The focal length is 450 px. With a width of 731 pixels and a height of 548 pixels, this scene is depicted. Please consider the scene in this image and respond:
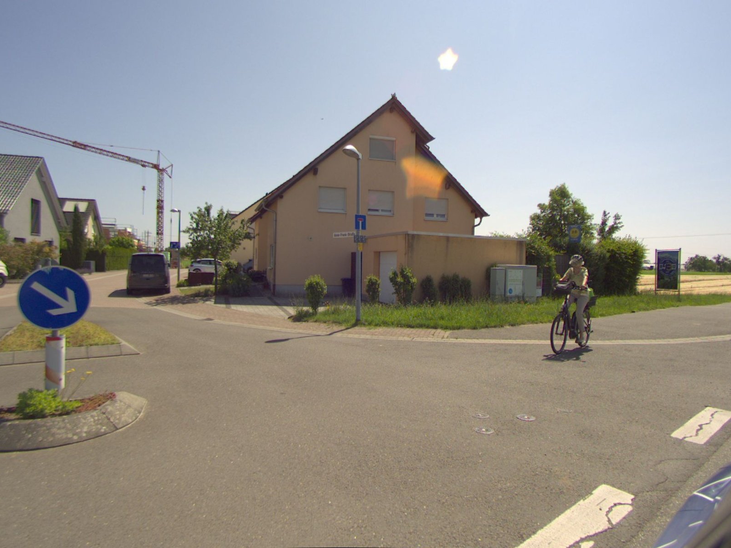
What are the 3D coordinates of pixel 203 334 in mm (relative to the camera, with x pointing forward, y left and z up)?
(10592, 3847, -1374)

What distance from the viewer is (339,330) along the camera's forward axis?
38.7ft

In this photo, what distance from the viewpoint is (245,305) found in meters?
18.2

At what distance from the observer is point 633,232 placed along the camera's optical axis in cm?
2708

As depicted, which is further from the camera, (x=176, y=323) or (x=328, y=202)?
(x=328, y=202)

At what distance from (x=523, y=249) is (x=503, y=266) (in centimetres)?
196

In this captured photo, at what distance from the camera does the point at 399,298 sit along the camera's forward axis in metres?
15.5

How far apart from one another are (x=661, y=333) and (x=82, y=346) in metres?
12.4

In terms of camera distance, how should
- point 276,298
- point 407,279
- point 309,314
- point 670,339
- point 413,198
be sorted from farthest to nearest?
point 413,198 > point 276,298 > point 407,279 > point 309,314 > point 670,339

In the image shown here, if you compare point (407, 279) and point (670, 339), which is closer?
point (670, 339)

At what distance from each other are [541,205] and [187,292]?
19.4 meters

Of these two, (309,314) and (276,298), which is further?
(276,298)

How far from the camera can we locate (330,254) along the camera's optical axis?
22607mm

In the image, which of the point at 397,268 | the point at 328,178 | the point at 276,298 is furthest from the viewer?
the point at 328,178

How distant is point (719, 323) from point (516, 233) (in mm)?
8020

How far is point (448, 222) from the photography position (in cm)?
2595

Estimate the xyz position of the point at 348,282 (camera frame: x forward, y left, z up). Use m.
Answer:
(22.37, 0.83, -0.40)

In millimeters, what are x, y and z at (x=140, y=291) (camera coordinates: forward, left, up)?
(23103, 11733, -890)

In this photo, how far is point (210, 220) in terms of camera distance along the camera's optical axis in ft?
67.9

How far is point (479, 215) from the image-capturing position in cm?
2716

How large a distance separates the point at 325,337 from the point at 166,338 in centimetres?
348

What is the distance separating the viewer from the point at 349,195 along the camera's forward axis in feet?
74.9

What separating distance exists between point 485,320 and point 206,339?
23.2 feet
